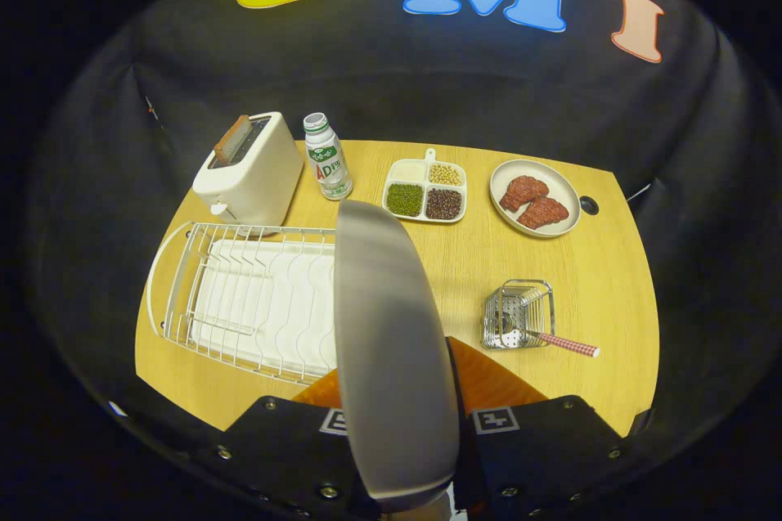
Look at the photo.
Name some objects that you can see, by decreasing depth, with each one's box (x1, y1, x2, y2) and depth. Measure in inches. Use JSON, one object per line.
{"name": "white divided tray", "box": [382, 148, 467, 223], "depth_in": 21.1}
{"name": "white round plate", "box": [489, 159, 581, 238], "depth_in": 20.9}
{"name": "brown meat piece", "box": [500, 176, 550, 212], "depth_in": 20.3}
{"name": "brown meat piece", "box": [518, 196, 569, 230], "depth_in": 19.3}
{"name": "white bottle", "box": [303, 112, 353, 200], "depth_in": 15.3}
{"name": "metal wire basket", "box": [483, 279, 555, 349], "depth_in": 15.1}
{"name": "white dish rack", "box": [147, 222, 336, 384], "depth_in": 14.9}
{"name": "white toaster", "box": [192, 112, 303, 227], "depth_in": 14.0}
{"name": "bread slice", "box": [213, 115, 251, 165], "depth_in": 13.0}

